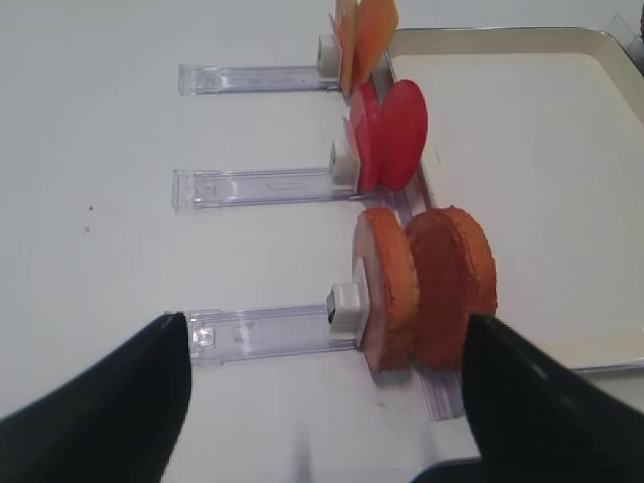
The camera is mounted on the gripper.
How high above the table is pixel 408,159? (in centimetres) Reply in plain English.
Measured up from the table, pixel 408,159 is at 5.7 cm.
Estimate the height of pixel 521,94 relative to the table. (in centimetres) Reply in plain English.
Pixel 521,94 is 0.0 cm above the table.
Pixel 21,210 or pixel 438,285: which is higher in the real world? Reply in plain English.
The one that's higher is pixel 438,285.
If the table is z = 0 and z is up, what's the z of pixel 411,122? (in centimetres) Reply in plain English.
Relative to the table, the height of pixel 411,122 is 7.7 cm.
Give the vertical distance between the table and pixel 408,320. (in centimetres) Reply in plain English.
Relative to the table, the height of pixel 408,320 is 8.5 cm.
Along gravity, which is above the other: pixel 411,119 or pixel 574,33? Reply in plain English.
Of pixel 411,119 and pixel 574,33, pixel 411,119 is higher.
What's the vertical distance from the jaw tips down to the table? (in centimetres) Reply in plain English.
The tool tip's height over the table is 20.3 cm.
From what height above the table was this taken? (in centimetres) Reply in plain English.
The lens's height over the table is 31.7 cm.
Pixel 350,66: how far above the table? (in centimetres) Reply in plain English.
Measured up from the table, pixel 350,66 is at 4.0 cm.
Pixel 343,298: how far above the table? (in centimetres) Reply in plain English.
Measured up from the table, pixel 343,298 is at 4.4 cm.
